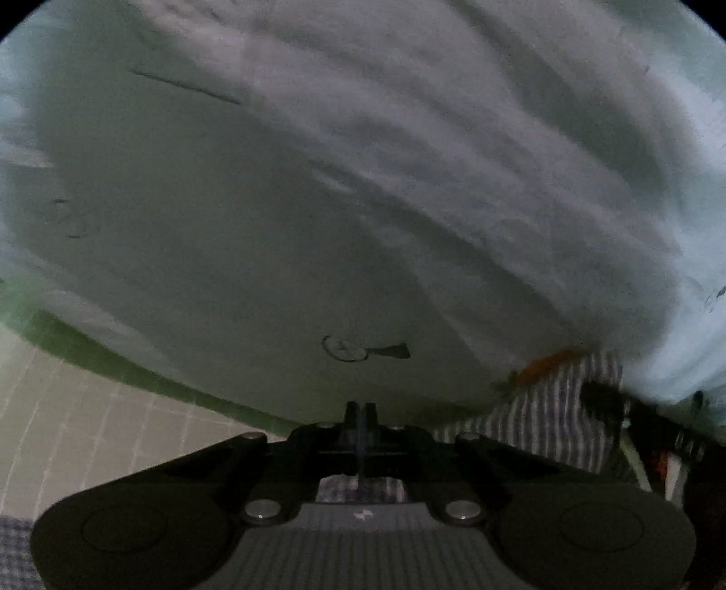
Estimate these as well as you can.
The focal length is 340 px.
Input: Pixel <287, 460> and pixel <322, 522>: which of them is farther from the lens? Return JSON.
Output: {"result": "pixel <287, 460>"}
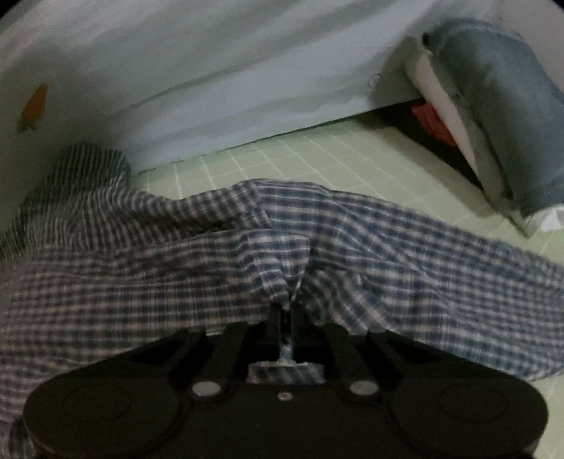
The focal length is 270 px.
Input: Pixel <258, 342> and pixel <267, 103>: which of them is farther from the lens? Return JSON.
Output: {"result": "pixel <267, 103>"}
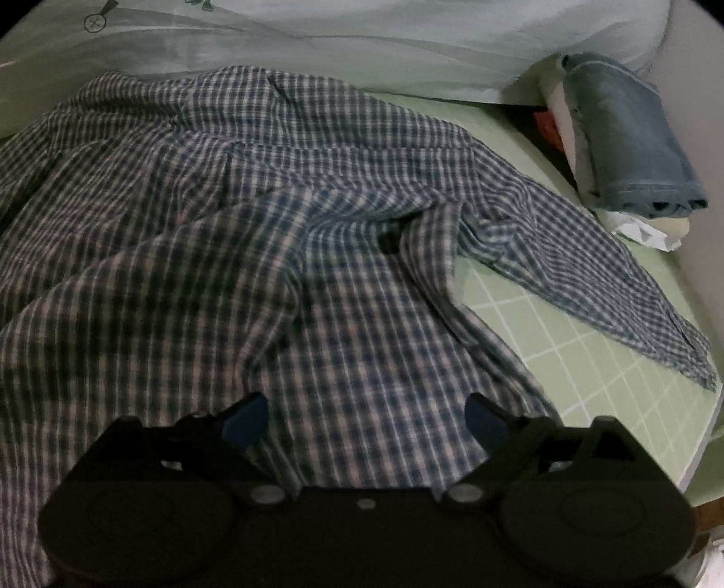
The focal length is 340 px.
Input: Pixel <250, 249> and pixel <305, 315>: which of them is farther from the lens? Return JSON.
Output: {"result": "pixel <305, 315>"}
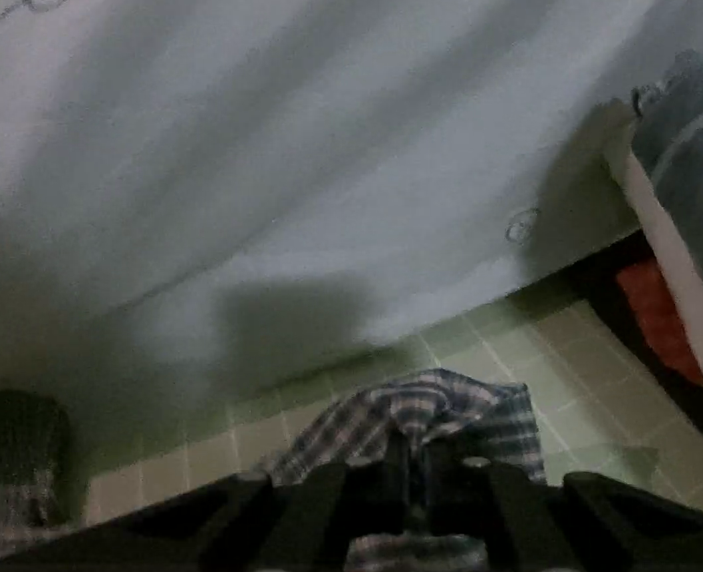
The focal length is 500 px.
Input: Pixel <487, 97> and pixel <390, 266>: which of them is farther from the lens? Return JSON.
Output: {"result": "pixel <390, 266>"}
